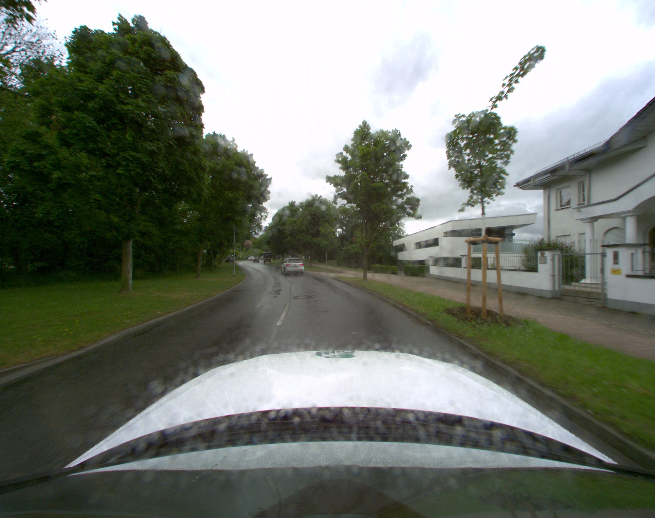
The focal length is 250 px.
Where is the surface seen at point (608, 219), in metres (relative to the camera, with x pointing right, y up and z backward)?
(12.83, 1.76, -11.37)

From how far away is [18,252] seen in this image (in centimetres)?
1165

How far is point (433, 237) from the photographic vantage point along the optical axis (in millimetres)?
34413

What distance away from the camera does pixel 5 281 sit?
34.4 ft

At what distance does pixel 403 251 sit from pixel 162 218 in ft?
137

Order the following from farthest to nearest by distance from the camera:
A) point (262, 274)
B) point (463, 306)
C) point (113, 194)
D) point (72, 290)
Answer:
1. point (262, 274)
2. point (113, 194)
3. point (72, 290)
4. point (463, 306)

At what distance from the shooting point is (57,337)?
4.68m

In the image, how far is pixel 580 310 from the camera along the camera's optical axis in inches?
262

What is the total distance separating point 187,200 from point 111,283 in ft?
22.7

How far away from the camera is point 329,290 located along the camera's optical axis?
11.5m

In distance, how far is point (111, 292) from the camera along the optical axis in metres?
9.56

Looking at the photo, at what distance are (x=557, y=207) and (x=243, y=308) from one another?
18.9 meters

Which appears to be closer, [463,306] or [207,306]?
[463,306]

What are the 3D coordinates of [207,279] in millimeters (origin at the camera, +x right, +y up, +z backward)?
(-8499, -1487, -16738)

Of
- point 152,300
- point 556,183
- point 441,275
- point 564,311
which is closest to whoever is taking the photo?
point 564,311

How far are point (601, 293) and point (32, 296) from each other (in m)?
17.9

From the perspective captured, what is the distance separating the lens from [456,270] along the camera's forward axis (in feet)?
54.4

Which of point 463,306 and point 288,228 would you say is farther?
point 288,228

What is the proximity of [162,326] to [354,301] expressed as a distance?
18.6ft

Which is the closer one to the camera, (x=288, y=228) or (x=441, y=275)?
(x=441, y=275)

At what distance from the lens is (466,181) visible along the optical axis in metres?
5.39

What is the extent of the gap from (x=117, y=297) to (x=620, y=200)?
18608 millimetres

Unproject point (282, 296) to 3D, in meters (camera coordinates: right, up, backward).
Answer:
(-2.07, -1.61, -10.22)
